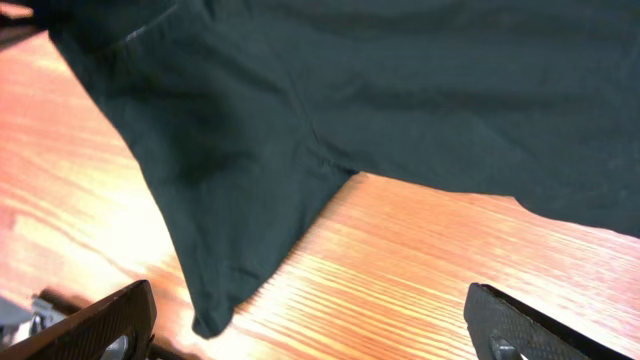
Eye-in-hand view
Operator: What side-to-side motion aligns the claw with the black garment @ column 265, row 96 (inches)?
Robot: Left by 2.2 inches.
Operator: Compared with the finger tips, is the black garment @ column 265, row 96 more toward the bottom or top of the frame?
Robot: Top.
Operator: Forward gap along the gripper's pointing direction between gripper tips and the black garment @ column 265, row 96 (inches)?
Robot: About 10.9 inches.
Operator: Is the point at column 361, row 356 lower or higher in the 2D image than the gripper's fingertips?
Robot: Lower.
